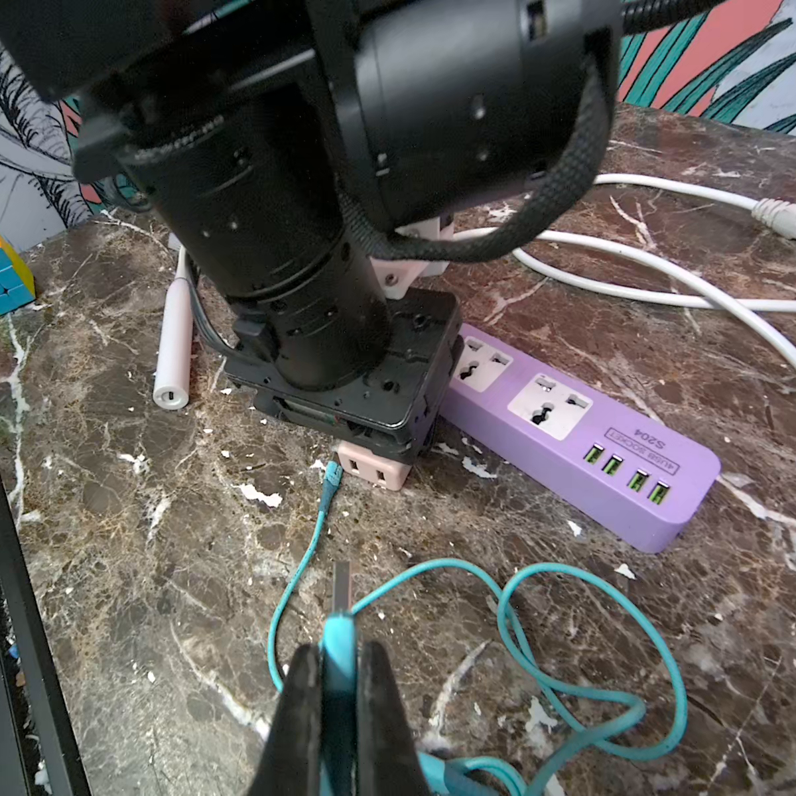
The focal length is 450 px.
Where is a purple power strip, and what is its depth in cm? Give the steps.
Location: (601, 454)
Edges: (545, 486), (595, 390)
Size in the image = √((595 - 545)² + (486 - 390)²) = 108 px
True size ≈ 5.7 cm
Depth = focal length × true size / size in the image = 450 × 5.7 / 108 = 23.8 cm
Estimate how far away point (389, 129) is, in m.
0.102
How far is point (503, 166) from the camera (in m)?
0.105
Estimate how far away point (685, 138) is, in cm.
44.1
